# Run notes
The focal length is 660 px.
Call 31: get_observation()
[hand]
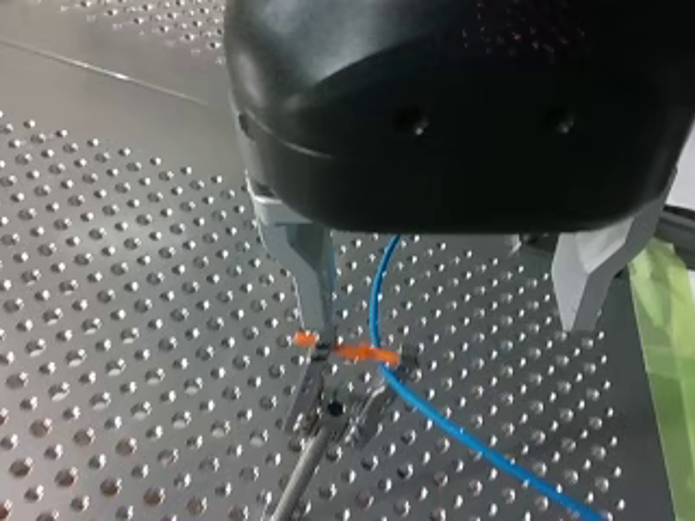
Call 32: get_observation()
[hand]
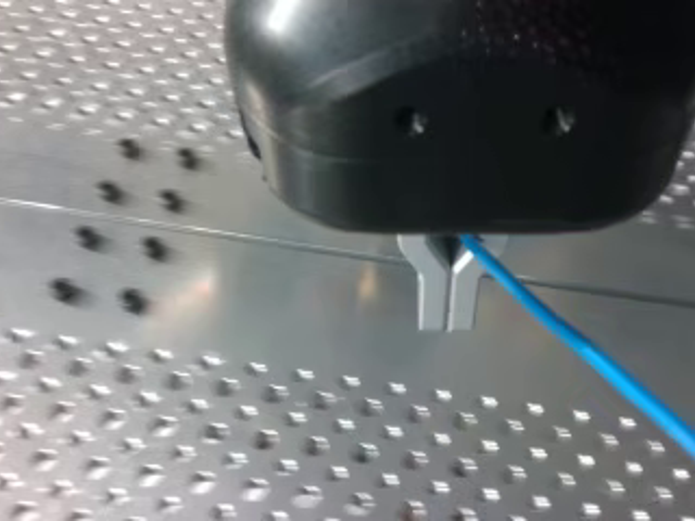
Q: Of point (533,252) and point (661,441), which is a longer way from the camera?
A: point (533,252)
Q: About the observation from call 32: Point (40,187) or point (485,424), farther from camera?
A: point (40,187)
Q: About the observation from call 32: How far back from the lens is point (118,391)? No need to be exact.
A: 28 cm
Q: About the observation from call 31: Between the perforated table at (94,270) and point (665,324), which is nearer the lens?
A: the perforated table at (94,270)
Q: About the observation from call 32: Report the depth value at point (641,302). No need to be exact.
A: 32 cm
